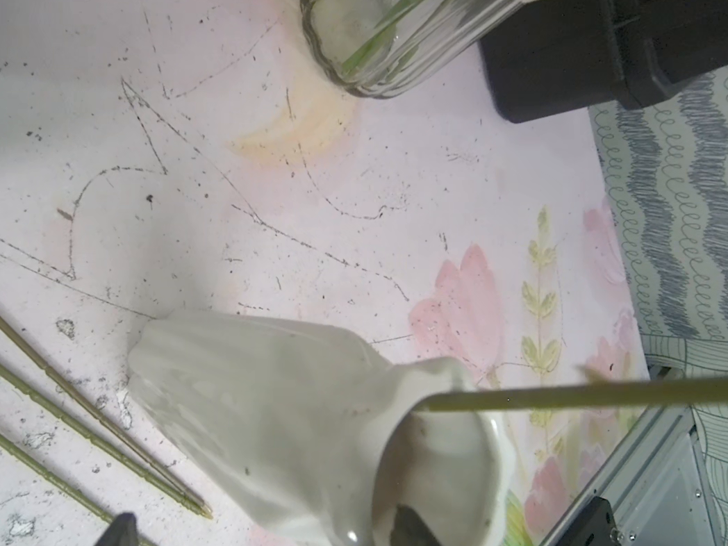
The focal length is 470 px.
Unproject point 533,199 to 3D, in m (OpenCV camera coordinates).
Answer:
(0.145, -0.062, 0.464)

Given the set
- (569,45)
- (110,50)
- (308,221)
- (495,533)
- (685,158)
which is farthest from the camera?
(685,158)

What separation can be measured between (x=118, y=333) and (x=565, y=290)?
1.354 ft

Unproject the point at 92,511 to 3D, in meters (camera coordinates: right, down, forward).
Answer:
(-0.133, 0.110, 0.207)

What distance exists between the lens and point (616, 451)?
21.60 inches

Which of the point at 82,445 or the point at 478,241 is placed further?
the point at 478,241

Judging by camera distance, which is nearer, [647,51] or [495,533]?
[495,533]

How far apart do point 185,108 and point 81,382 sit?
0.15 meters

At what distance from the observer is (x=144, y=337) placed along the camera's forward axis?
0.710ft

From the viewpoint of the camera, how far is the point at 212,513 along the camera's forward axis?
0.25m

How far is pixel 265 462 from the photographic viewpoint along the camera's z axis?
0.11 m

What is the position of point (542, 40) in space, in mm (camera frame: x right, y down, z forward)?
(125, -160, 379)

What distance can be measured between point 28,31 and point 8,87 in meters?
0.03

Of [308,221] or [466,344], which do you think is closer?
[308,221]

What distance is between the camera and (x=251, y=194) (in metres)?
0.28

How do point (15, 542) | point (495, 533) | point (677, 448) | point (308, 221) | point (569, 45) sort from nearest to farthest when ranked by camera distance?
point (495, 533) → point (15, 542) → point (308, 221) → point (569, 45) → point (677, 448)

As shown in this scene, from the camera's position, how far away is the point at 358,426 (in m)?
0.10

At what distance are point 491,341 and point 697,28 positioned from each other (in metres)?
0.23

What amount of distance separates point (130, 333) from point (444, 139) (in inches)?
10.84

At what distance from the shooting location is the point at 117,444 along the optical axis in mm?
220

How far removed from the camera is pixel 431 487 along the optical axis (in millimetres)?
128

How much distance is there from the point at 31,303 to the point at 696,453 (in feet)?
2.46

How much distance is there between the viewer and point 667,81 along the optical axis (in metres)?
0.35
